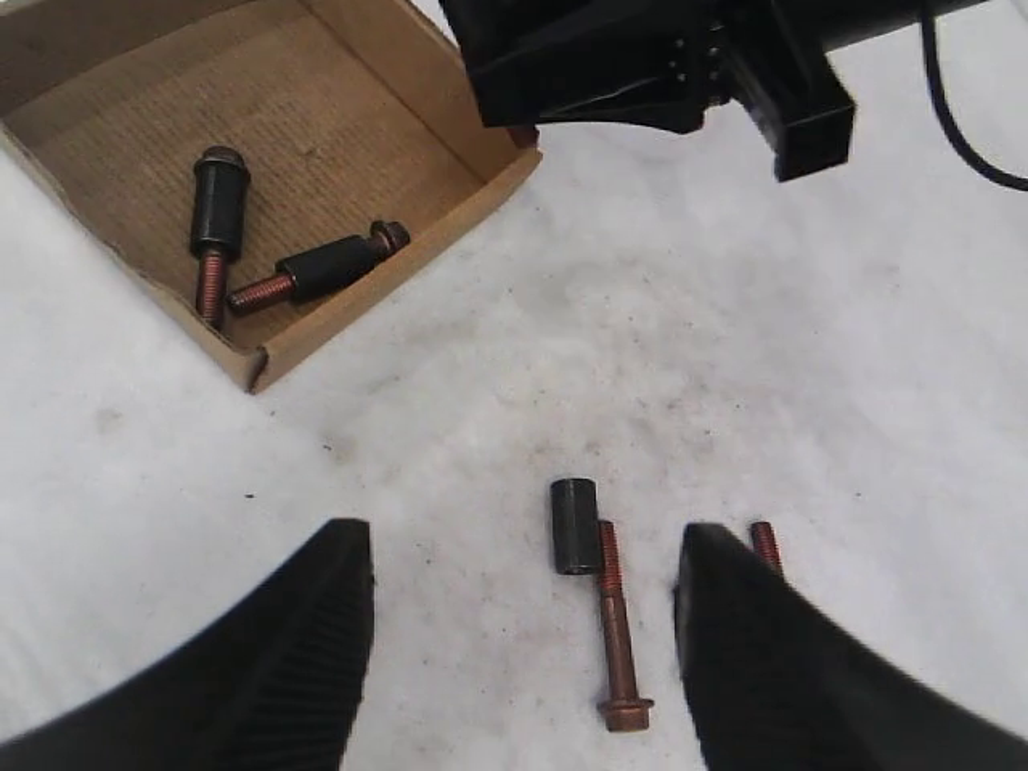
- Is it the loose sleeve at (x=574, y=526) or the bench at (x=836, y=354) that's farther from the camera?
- the bench
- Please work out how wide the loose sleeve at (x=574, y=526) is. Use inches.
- 0.7 in
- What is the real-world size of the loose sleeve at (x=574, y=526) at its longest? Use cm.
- 3.5 cm
